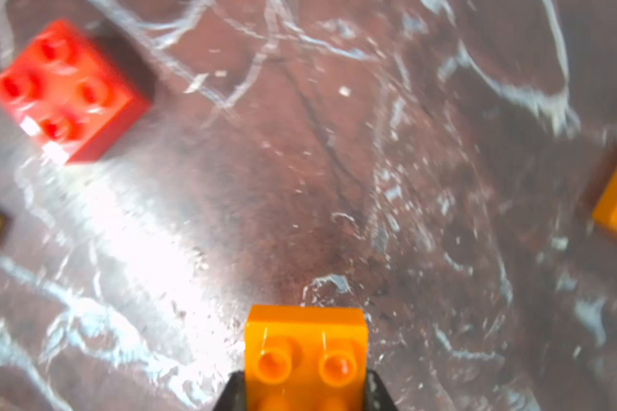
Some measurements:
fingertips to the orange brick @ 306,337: 2.0 centimetres
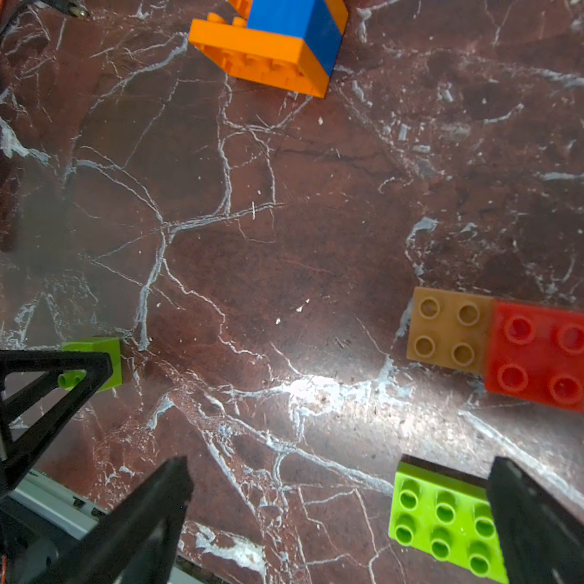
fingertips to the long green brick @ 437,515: 8.2 centimetres
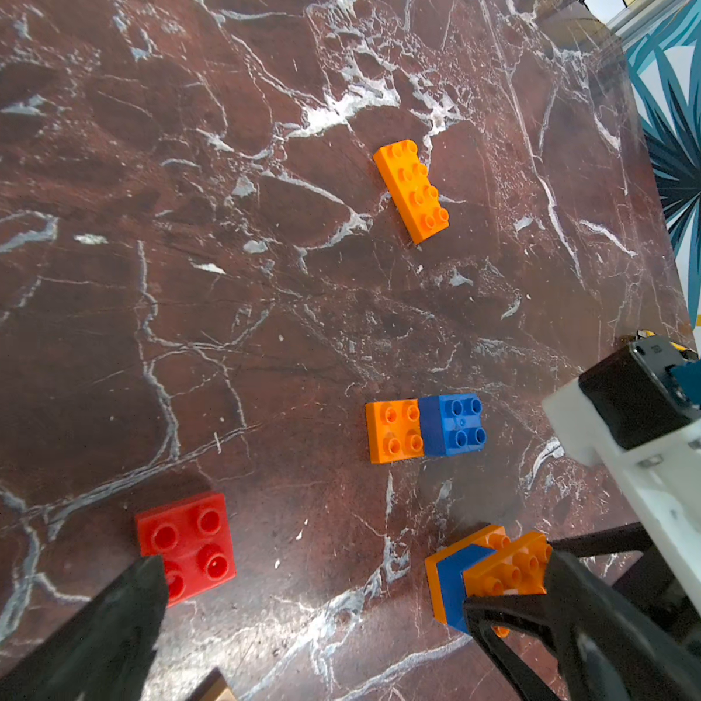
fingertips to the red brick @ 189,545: 8.6 centimetres
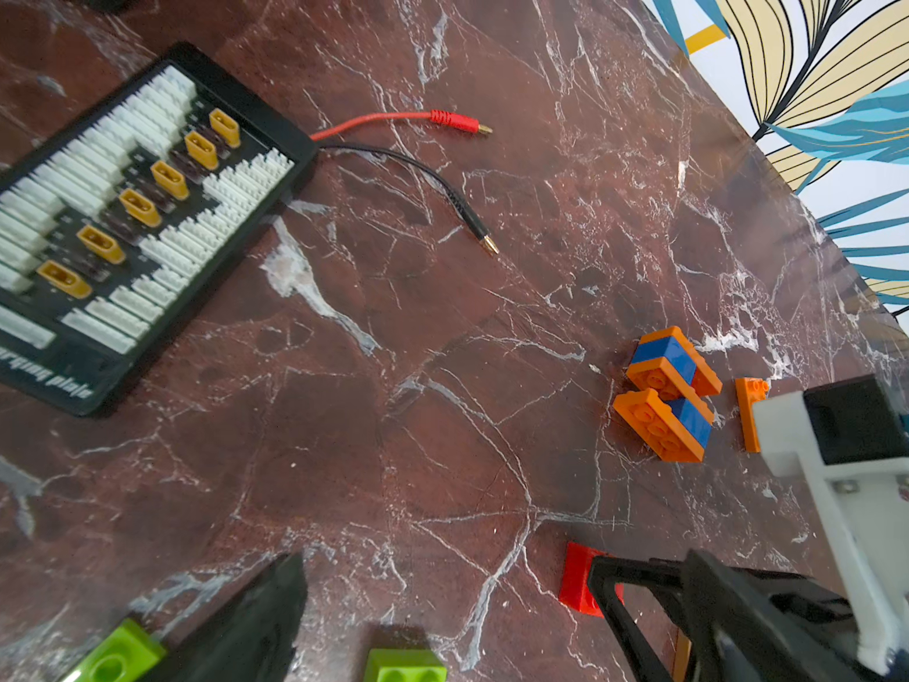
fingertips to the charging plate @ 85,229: 17.7 centimetres
